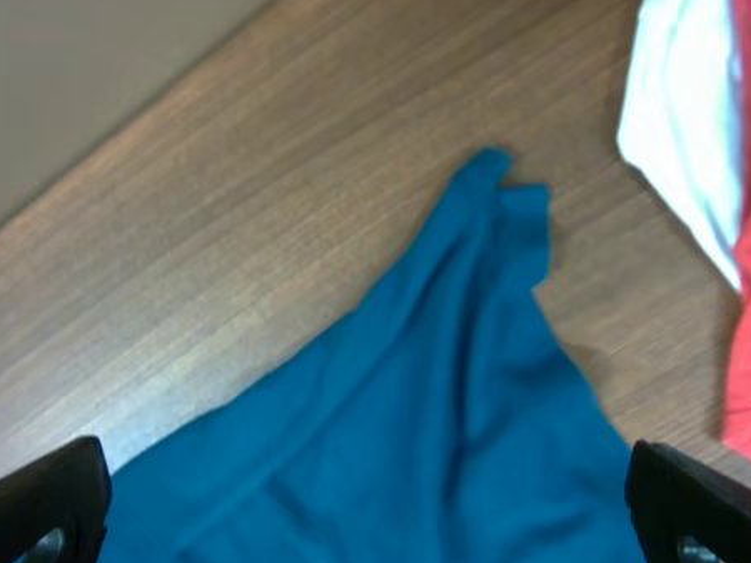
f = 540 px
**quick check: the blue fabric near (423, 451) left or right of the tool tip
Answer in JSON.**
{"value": "right"}

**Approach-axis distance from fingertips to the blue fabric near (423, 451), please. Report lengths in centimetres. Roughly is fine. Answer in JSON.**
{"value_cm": 17}

